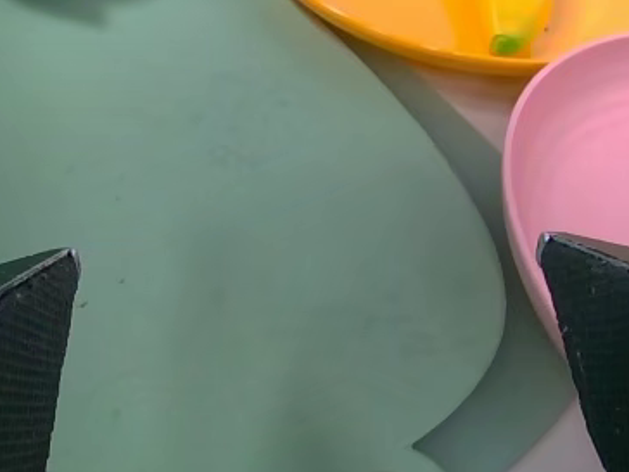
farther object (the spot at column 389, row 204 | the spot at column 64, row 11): the spot at column 64, row 11
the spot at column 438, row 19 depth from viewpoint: 11.4 inches
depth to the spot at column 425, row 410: 7.1 inches
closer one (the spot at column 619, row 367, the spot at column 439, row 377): the spot at column 619, row 367
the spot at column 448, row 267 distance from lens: 8.3 inches
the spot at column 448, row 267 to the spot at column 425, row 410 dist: 1.9 inches
